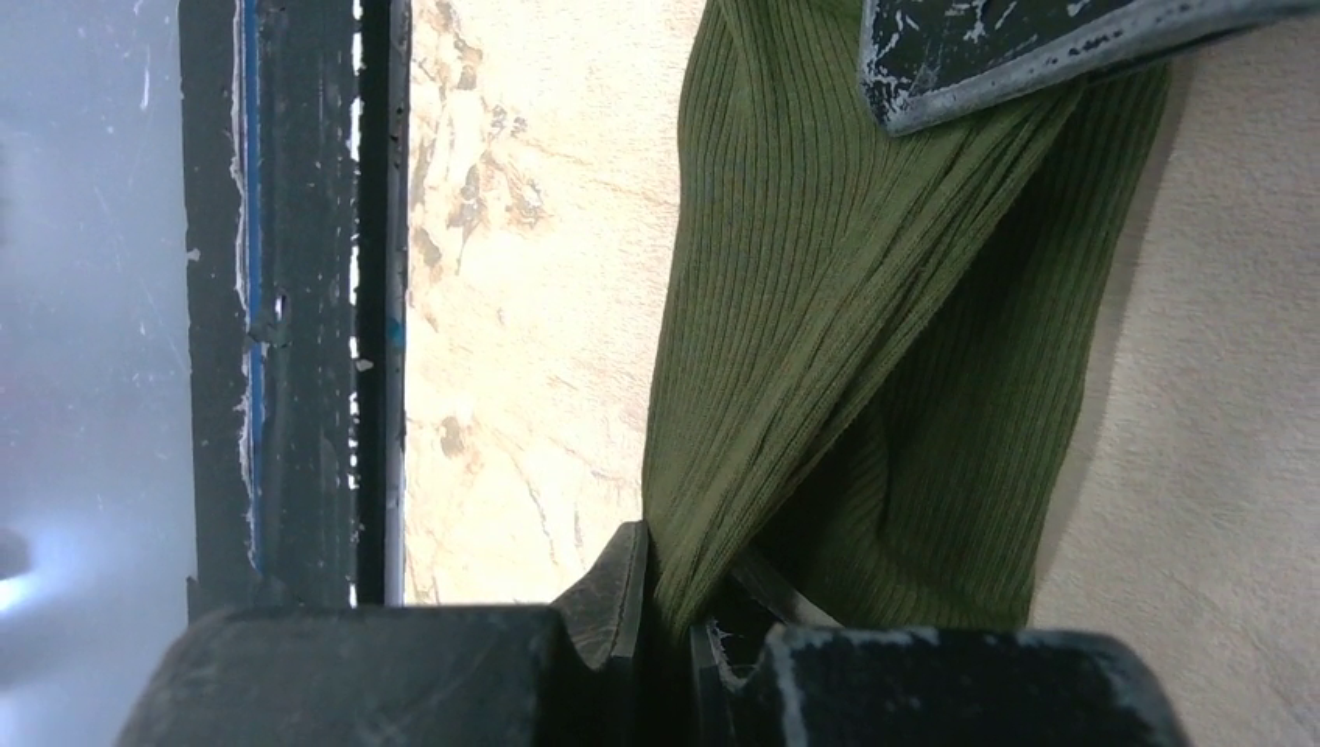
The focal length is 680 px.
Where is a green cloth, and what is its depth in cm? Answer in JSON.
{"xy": [891, 263], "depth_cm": 10.0}
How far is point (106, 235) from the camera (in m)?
0.317
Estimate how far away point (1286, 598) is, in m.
0.100
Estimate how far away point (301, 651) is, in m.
0.032
